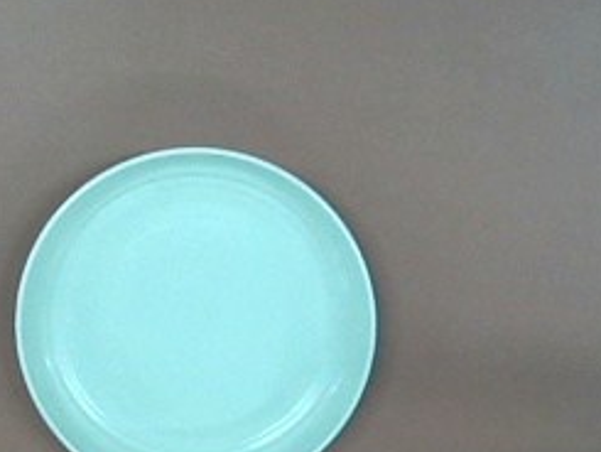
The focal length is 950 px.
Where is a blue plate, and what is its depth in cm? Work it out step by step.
Location: (199, 298)
Endpoints: (72, 200), (320, 449)
Apparent span = sqrt((320 - 72)^2 + (449 - 200)^2) = 351 px
Real span: about 19.6 cm
Distance = focal length * real span / apparent span = 950 * 19.6 / 351 = 53.0 cm
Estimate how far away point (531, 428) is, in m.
0.56
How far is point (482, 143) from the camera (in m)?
0.53
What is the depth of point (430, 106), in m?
0.52
